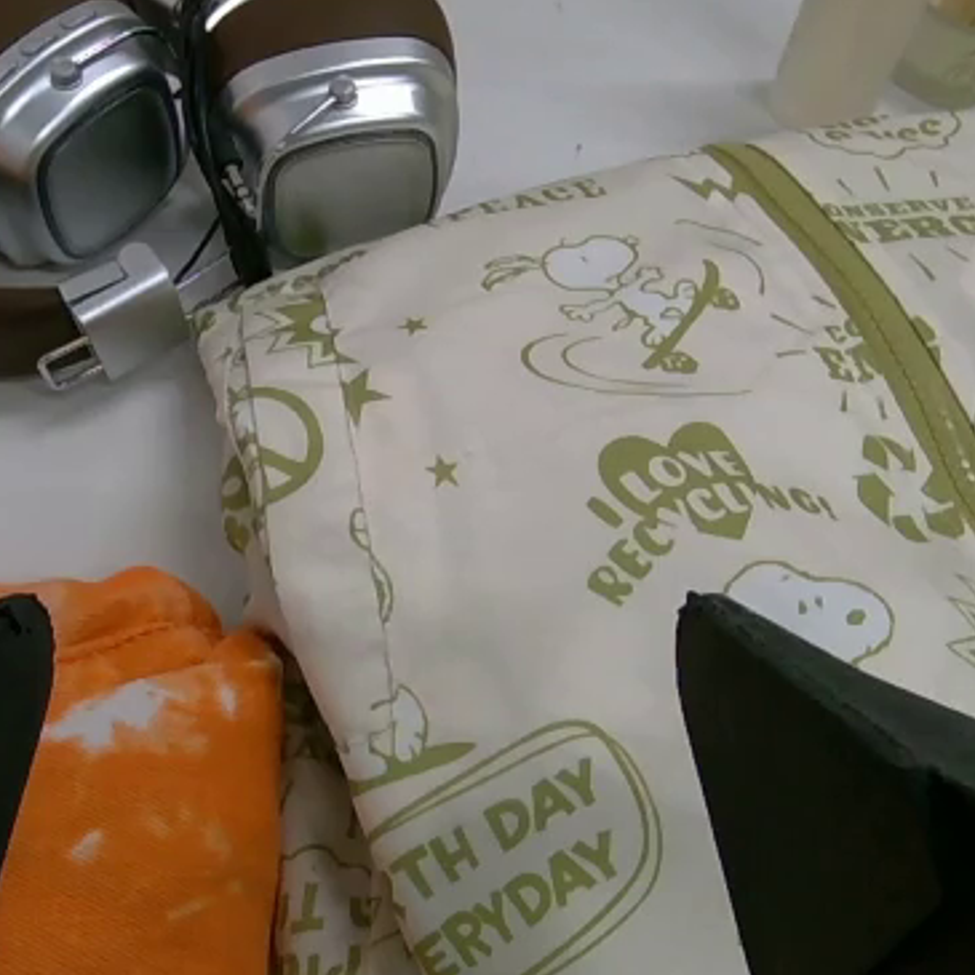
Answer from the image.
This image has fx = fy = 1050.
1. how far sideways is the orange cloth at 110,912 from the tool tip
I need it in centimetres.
left 4.2 centimetres
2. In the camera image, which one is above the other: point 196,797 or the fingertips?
the fingertips
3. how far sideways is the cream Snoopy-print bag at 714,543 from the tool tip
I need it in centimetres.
right 6.8 centimetres
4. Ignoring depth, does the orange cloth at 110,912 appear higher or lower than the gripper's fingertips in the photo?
lower
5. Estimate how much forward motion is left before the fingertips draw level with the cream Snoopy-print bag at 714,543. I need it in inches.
1.7 inches
